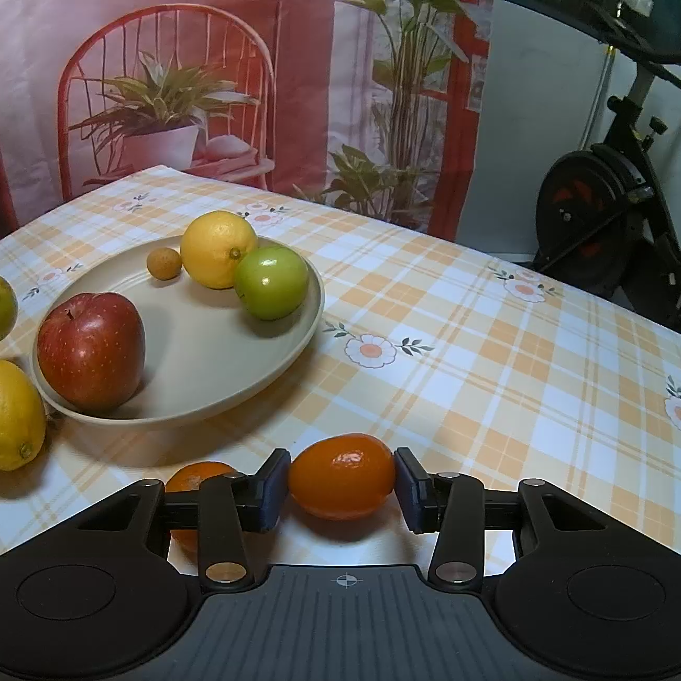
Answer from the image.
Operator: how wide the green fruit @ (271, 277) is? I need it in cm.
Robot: 4.5 cm
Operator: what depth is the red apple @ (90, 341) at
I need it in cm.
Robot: 15.1 cm
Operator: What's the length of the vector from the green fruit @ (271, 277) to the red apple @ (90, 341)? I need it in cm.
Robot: 11.1 cm
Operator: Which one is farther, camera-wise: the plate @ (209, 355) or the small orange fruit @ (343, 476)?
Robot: The plate
